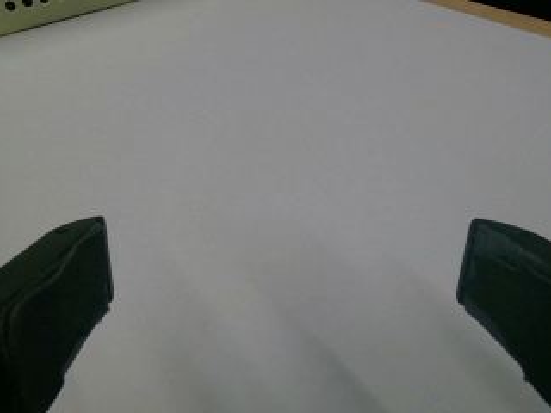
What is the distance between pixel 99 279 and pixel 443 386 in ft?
0.38

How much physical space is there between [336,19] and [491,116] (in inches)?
7.28

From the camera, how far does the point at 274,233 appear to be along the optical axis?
177mm

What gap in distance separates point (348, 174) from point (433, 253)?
0.199 ft

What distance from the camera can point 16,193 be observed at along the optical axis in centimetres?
19.2

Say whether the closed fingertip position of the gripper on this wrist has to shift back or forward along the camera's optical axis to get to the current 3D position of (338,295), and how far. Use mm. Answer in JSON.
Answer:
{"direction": "forward", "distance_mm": 42}

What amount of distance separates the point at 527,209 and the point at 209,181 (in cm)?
15.9

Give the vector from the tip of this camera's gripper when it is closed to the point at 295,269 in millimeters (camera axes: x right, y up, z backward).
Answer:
(7, -21, -50)

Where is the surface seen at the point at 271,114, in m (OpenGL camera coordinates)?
(-0.003, 0.061, -0.247)

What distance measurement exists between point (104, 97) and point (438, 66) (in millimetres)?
251

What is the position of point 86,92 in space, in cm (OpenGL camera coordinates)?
(-13.9, 8.4, -26.6)

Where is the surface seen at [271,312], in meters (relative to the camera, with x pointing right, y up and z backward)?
(-0.002, -0.042, -0.148)

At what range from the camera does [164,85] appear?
273 mm

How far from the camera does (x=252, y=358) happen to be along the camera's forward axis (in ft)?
0.44

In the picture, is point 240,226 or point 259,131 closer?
point 240,226

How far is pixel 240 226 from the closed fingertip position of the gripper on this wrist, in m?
0.07

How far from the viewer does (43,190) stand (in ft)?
0.64

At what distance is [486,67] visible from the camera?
0.29m

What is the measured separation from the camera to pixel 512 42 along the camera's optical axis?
32.2 cm

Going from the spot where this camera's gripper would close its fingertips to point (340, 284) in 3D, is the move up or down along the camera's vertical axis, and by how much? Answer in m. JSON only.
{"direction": "down", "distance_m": 0.026}

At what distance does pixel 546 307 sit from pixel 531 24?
42.9cm

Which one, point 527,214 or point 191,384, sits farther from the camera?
point 527,214

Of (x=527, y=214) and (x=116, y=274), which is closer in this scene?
(x=116, y=274)

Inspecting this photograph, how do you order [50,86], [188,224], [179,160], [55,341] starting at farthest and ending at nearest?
1. [50,86]
2. [179,160]
3. [188,224]
4. [55,341]

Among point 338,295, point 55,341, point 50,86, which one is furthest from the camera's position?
point 50,86

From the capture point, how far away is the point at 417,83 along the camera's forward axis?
0.28m

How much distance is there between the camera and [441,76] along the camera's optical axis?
0.924 feet
